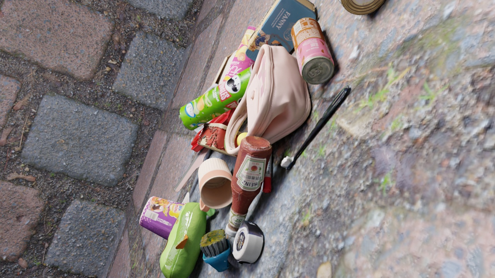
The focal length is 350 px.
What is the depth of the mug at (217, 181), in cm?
83.7
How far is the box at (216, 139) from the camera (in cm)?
89.7
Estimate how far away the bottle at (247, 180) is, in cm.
66.3
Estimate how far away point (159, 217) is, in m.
0.905
